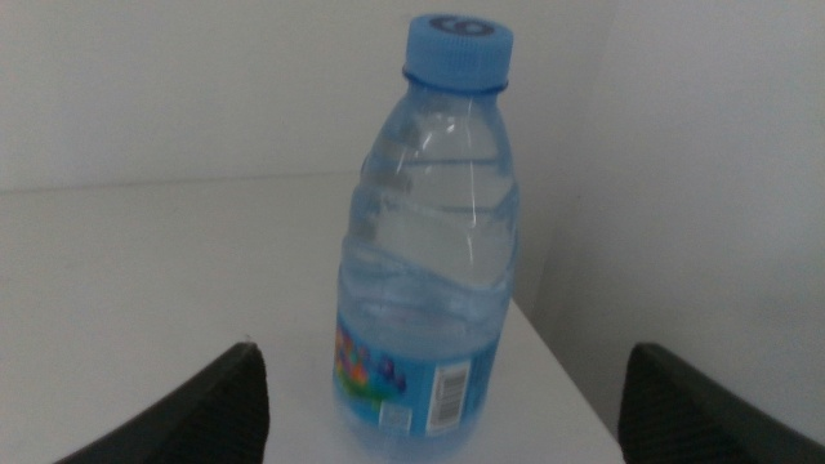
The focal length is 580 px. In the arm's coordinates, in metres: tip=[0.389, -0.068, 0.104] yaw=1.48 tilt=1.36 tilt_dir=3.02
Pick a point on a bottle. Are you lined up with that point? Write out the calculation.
Bottle: pixel (428, 250)
Going straight down, the gripper lands: below the picture
Gap right in the picture ≈ 0.001 m
Gap up in the picture ≈ 0.070 m
Picture right, in the arm's axes = (cos(yaw), sin(yaw)) = (cos(1.48), sin(1.48)) = (0.091, 0.996)
Picture up, in the arm's axes = (-sin(yaw), cos(yaw)) = (-0.996, 0.091)
Move = gap right · picture right + gap up · picture up = 0.001 · (0.091, 0.996) + 0.070 · (-0.996, 0.091) = (-0.070, 0.007) m
Goal = tip + move = (0.389, -0.068) + (-0.070, 0.007) = (0.319, -0.061) m
Distance to move = √((-0.070)² + 0.007²) = 0.070 m
Lined up (within 0.02 m)? 0.070 ≥ 0.02, so no
